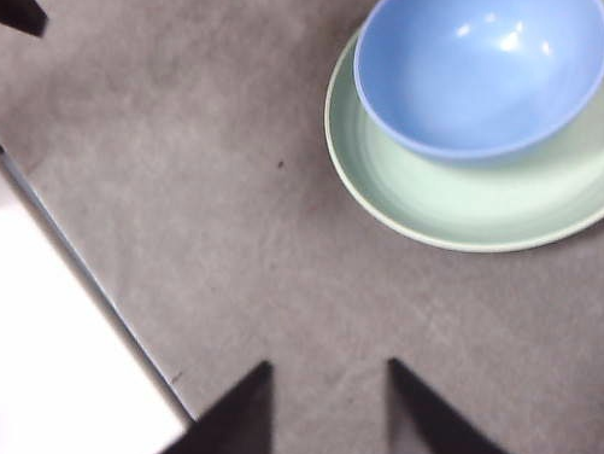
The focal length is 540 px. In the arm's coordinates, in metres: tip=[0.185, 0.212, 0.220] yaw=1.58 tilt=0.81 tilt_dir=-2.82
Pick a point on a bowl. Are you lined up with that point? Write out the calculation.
Bowl: pixel (482, 57)
Where the gripper would land, going straight down: (436, 434)
Error right in the picture ≈ 0.047 m
Error up in the picture ≈ 0.230 m
Picture right, in the arm's axes = (cos(yaw), sin(yaw)) = (cos(1.58), sin(1.58)) = (-0.009, 1.000)
Picture up, in the arm's axes = (-sin(yaw), cos(yaw)) = (-1.000, -0.009)
Move = error right × picture right + error up × picture up = 0.047 × (-0.009, 1.000) + 0.230 × (-1.000, -0.009) = (-0.230, 0.045) m
Goal = tip + move = (0.185, 0.212) + (-0.230, 0.045) = (-0.045, 0.257) m
Length of the move = √((-0.230)² + 0.045²) = 0.234 m
Lined up (within 0.02 m)? 0.234 ≥ 0.02, so no
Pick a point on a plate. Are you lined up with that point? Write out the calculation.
Plate: pixel (510, 201)
Where the gripper would land, going straight down: (436, 434)
Error right in the picture ≈ 0.053 m
Error up in the picture ≈ 0.127 m
Picture right, in the arm's axes = (cos(yaw), sin(yaw)) = (cos(1.58), sin(1.58)) = (-0.009, 1.000)
Picture up, in the arm's axes = (-sin(yaw), cos(yaw)) = (-1.000, -0.009)
Move = error right × picture right + error up × picture up = 0.053 × (-0.009, 1.000) + 0.127 × (-1.000, -0.009) = (-0.127, 0.052) m
Goal = tip + move = (0.185, 0.212) + (-0.127, 0.052) = (0.058, 0.264) m
Length of the move = √((-0.127)² + 0.052²) = 0.137 m
Lined up (within 0.02 m)? 0.137 ≥ 0.02, so no
